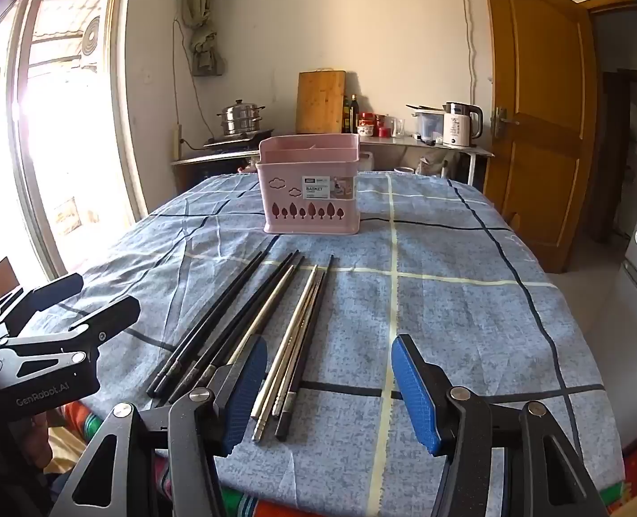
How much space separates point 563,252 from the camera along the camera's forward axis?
1.30m

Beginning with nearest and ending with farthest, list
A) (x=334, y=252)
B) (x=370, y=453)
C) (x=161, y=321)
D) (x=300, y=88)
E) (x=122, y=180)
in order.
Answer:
(x=370, y=453) < (x=161, y=321) < (x=334, y=252) < (x=122, y=180) < (x=300, y=88)

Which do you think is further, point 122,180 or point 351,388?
point 122,180

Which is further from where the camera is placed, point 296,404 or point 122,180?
point 122,180

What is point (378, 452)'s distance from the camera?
138 mm

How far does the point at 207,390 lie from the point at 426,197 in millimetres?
553

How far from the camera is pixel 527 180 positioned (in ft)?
3.86

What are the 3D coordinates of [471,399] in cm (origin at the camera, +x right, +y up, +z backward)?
(4.7, -4.3, -6.7)

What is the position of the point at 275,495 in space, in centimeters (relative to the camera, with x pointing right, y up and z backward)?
(-2.6, -13.6, -11.3)

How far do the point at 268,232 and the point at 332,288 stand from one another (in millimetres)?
176

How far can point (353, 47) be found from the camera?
1.35m

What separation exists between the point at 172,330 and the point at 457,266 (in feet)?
1.08

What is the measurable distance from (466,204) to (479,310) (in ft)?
1.12

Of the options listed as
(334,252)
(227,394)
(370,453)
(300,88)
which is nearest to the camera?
(227,394)

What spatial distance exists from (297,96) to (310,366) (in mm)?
1769

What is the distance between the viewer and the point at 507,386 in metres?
0.16

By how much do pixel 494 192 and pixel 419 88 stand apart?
0.78 m

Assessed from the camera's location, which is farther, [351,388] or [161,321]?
[161,321]

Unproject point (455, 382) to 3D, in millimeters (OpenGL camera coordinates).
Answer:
(103, -93, -173)

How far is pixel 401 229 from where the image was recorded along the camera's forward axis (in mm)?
398

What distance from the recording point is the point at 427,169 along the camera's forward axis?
1.51 meters

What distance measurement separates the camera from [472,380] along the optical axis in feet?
0.56

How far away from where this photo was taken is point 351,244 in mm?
368
